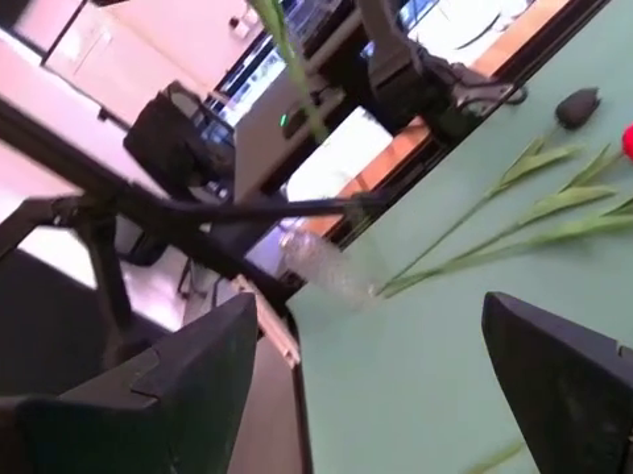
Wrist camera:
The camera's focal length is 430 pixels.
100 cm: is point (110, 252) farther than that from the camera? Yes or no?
no
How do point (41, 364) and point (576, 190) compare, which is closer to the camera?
Point (576, 190) is the nearer one.
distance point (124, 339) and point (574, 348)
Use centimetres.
Around 67.2 cm.
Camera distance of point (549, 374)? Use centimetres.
7.7 cm from the camera.
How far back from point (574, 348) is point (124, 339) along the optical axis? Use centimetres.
Estimated 57.2 cm.
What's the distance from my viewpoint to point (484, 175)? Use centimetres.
The camera is 50.8 cm from point (484, 175).
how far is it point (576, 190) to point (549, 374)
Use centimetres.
37.8 cm
